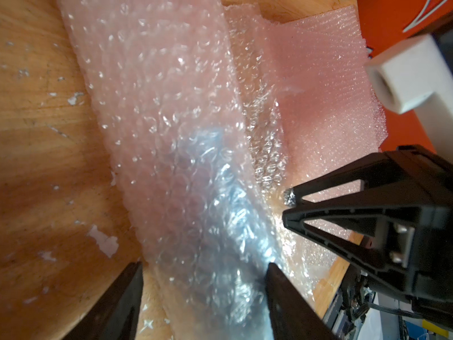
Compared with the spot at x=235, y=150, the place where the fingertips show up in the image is lower.
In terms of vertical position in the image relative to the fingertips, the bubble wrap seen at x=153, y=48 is further up.
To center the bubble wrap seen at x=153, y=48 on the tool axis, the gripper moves 0.02 meters to the left and 0.09 meters up.
